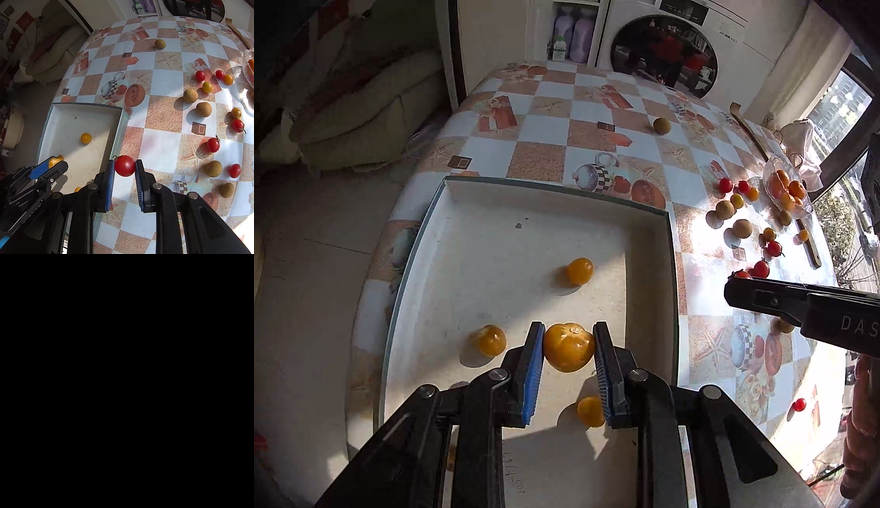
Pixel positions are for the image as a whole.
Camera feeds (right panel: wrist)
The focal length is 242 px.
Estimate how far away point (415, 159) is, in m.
0.925
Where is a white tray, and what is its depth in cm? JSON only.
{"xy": [667, 250], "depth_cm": 19.1}
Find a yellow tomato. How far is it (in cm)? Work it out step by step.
Pixel: (568, 348)
Edge pixels: (568, 322), (568, 373)
Size in pixels = 373 − 322 = 51 px
Real size ≈ 2.4 cm
Depth = focal length × real size / size in pixels = 242 × 2.4 / 51 = 11.4 cm
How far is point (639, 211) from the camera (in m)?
0.210
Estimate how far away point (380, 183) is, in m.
0.857
